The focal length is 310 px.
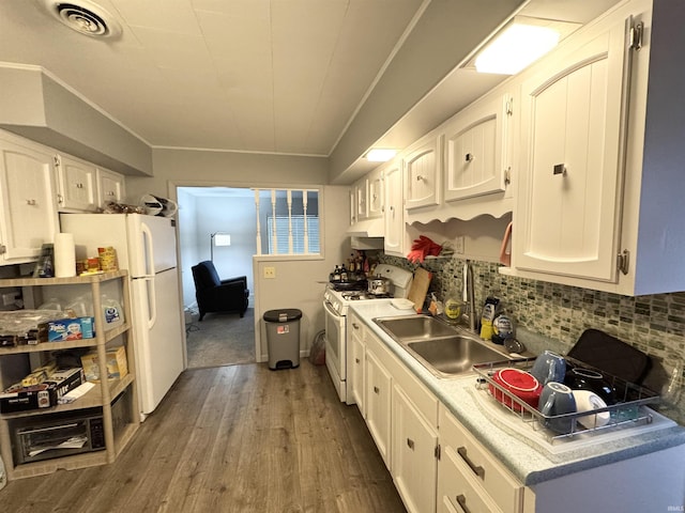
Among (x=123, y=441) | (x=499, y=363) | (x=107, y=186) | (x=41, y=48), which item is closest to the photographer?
(x=499, y=363)

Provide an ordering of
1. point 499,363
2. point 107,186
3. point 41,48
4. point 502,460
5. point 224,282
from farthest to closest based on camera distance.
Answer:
point 224,282 → point 107,186 → point 41,48 → point 499,363 → point 502,460

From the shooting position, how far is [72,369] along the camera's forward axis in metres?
2.03

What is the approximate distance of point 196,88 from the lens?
192 cm

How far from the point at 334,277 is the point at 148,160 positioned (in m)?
2.19

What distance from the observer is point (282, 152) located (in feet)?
11.0

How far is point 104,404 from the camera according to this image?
1.95 m

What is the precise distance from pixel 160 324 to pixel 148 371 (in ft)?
1.26

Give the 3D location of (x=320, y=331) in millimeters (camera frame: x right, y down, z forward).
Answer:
(-252, 868, 3512)

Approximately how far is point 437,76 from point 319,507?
7.02 feet

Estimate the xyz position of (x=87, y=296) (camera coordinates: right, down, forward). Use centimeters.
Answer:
(-176, 28, 211)

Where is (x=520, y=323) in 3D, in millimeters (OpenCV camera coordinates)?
(880, 330, 1508)

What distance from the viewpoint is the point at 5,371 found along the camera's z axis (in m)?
1.93

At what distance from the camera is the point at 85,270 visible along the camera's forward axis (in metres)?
2.08

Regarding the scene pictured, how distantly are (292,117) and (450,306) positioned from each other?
1827mm

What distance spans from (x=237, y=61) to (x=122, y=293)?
1.85 m

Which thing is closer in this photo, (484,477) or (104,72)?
(484,477)

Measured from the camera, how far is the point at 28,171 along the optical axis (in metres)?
1.87

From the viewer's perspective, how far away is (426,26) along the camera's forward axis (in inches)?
48.6

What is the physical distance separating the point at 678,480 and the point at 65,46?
291 centimetres

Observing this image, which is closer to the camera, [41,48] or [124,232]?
[41,48]

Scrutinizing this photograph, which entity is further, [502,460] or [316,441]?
[316,441]

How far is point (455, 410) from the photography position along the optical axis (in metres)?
1.01
